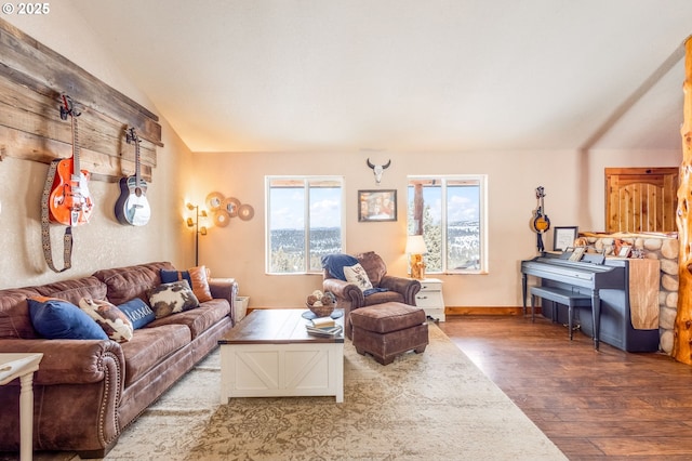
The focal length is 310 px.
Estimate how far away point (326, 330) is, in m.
2.355
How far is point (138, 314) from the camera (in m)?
2.658
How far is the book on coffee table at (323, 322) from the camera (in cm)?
240.8
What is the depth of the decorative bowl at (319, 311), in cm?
272.5
